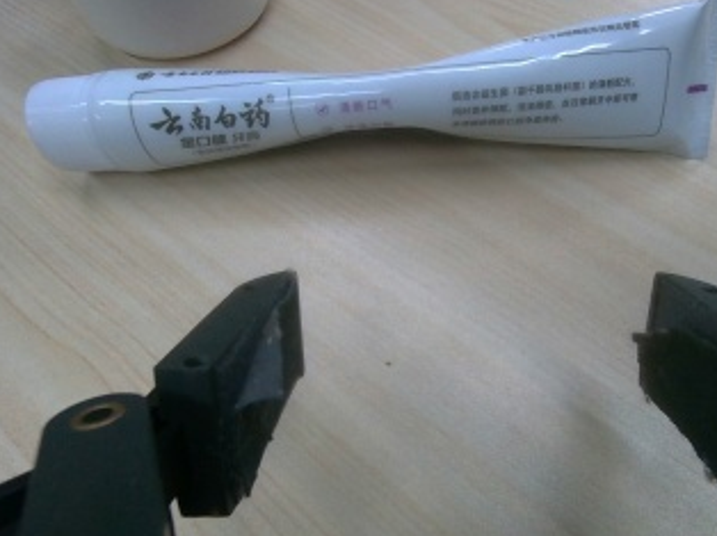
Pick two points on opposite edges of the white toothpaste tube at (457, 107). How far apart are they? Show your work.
True size ≈ 19.3 cm
Edge pixels: (52, 159), (715, 74)
Apparent size = √((715 − 52)² + (159 − 74)²) = 668 px
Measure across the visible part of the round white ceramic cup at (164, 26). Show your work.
True size ≈ 5.5 cm
Edge pixels: (90, 26), (250, 26)
Apparent size = 250 − 90 = 160 px
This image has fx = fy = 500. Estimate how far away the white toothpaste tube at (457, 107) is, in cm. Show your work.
Depth = focal length × true size ÷ apparent size = 500 × 19.3 ÷ 668 = 14.4 cm
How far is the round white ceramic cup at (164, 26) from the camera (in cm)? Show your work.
Depth = focal length × true size ÷ apparent size = 500 × 5.5 ÷ 160 = 17.2 cm
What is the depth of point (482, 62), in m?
0.132
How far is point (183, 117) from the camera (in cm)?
13.4
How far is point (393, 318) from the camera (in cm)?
13.3
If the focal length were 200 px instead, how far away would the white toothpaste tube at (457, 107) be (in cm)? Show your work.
Depth = focal length × true size ÷ apparent size = 200 × 19.3 ÷ 668 = 5.8 cm
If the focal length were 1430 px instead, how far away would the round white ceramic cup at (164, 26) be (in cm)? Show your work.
Depth = focal length × true size ÷ apparent size = 1430 × 5.5 ÷ 160 = 49.2 cm
